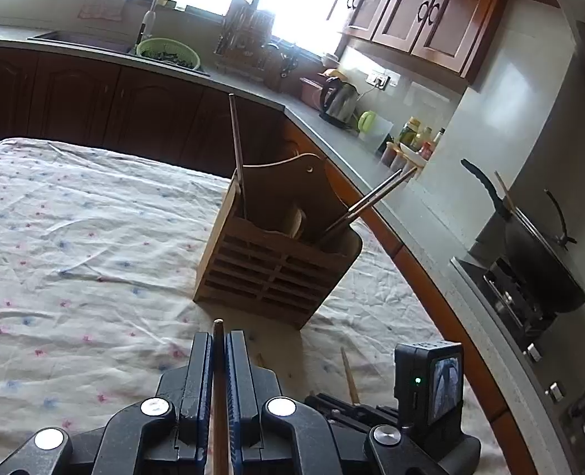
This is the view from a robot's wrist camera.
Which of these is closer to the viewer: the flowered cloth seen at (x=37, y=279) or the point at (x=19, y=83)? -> the flowered cloth seen at (x=37, y=279)
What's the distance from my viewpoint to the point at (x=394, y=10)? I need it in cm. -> 127.7 centimeters
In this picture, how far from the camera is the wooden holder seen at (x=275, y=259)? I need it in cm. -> 35.2 centimeters
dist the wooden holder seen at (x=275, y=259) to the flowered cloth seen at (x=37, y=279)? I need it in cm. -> 24.8 centimeters
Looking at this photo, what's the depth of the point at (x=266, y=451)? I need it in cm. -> 6.3 centimeters
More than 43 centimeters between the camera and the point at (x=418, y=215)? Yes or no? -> yes
